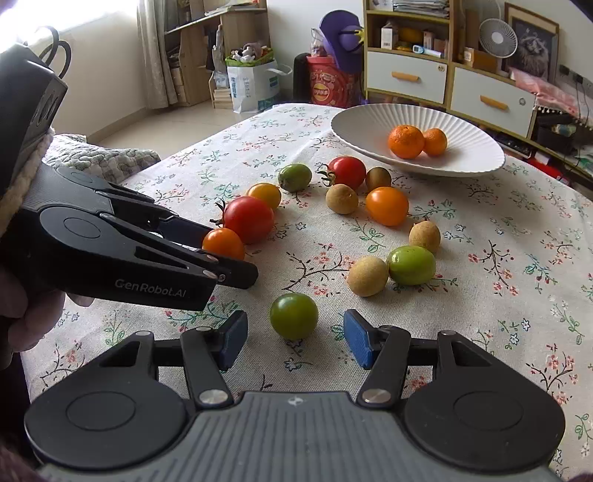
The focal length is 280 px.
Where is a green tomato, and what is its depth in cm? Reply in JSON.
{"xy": [293, 312], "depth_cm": 14.9}
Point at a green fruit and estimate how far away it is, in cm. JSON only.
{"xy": [295, 176], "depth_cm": 25.7}
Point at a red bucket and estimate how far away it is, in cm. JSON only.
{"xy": [332, 86], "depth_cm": 120.6}
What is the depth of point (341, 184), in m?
0.251
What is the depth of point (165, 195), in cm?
29.1
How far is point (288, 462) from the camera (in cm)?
3.7
